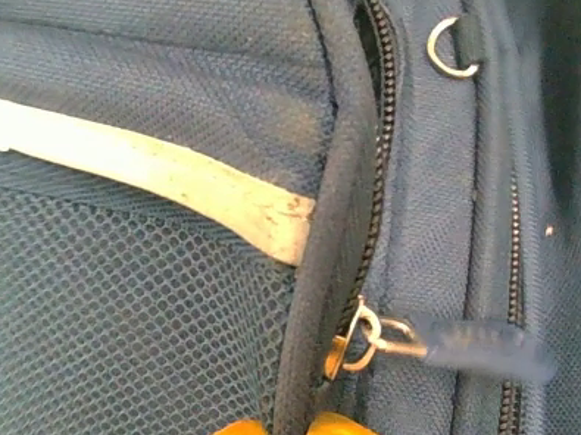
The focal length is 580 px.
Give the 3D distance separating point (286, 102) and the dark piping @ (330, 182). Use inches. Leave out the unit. 0.6
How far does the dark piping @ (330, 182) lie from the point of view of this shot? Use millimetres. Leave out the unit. 90
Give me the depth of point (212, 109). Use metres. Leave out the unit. 0.097
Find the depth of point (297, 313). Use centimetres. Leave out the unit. 8.8
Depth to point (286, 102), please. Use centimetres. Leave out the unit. 9.5
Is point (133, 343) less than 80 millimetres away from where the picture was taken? No.
